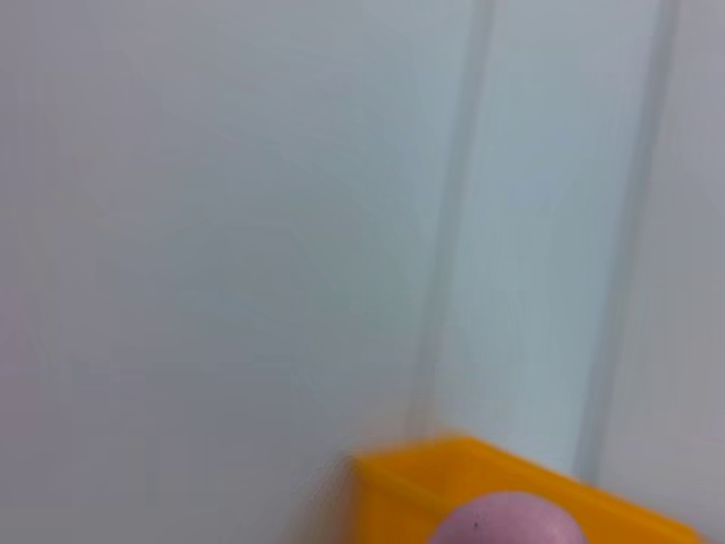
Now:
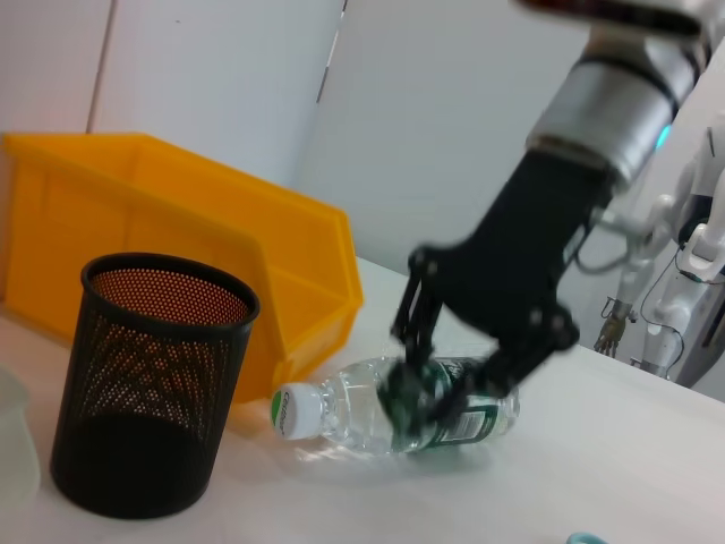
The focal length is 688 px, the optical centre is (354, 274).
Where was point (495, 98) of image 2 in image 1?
out of view
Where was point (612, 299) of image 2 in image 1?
out of view
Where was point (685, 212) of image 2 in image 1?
out of view
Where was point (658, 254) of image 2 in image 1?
out of view
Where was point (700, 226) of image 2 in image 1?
out of view
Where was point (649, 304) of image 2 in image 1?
out of view
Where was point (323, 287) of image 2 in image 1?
out of view
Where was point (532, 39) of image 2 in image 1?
out of view
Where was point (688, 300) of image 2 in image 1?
out of view
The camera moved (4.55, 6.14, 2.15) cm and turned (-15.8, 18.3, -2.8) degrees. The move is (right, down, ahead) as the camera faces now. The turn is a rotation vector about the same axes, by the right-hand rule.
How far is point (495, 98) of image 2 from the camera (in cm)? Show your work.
In image 1: out of view, so can't triangulate
Depth by eye ≈ 79.2 cm
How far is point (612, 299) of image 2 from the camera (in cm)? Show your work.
In image 1: out of view, so can't triangulate
Depth by eye ≈ 219.9 cm
